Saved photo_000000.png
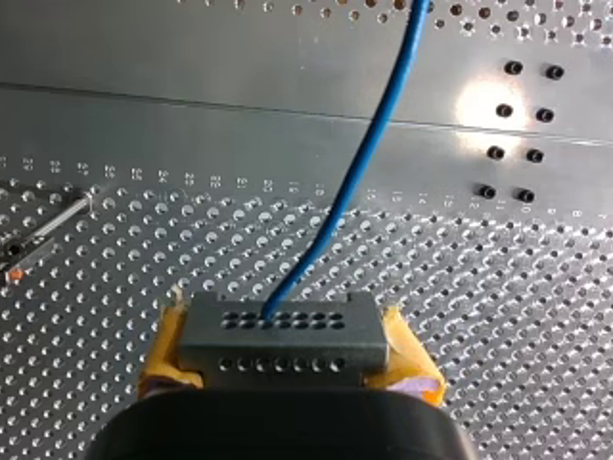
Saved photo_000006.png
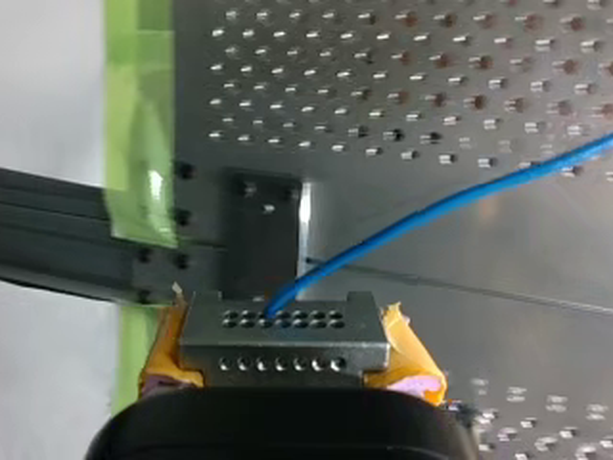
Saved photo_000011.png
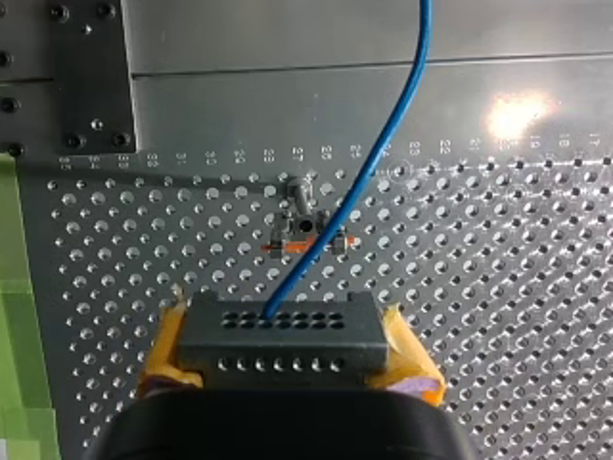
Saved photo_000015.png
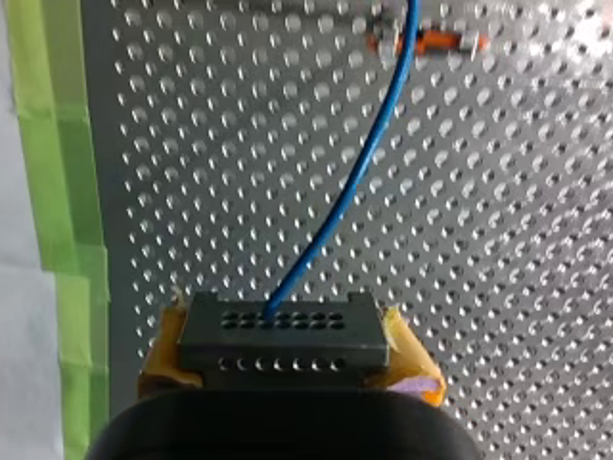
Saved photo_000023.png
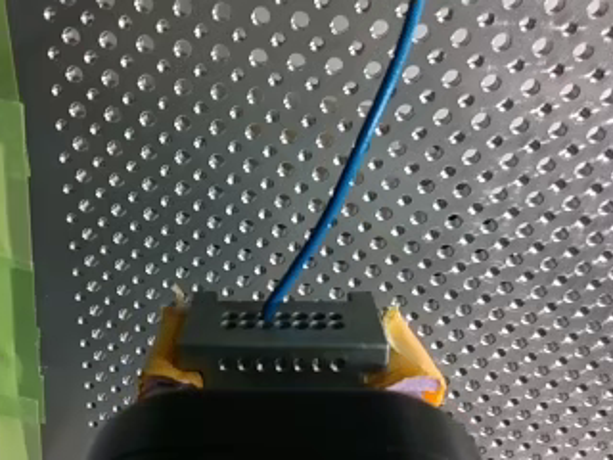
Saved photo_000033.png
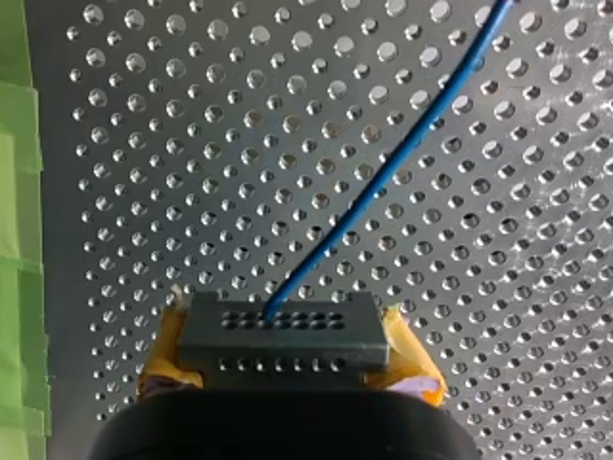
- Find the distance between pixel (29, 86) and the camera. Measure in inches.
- ~11.4 inches.
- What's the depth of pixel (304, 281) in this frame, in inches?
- ~13.2 inches.
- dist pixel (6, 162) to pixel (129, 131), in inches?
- ~2.9 inches.
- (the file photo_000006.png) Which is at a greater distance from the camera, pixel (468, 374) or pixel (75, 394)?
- Pixel (75, 394).
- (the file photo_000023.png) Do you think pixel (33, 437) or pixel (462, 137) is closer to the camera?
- Pixel (462, 137).
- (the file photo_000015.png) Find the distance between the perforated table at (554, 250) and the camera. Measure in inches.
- ~15.8 inches.
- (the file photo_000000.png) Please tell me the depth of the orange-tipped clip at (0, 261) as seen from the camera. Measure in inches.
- ~12.1 inches.
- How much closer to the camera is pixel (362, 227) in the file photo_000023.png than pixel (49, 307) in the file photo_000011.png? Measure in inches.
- 2.4 inches.
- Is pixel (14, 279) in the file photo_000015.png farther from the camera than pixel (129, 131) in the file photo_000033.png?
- Yes.
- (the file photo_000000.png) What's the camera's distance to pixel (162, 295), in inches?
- ~18.0 inches.
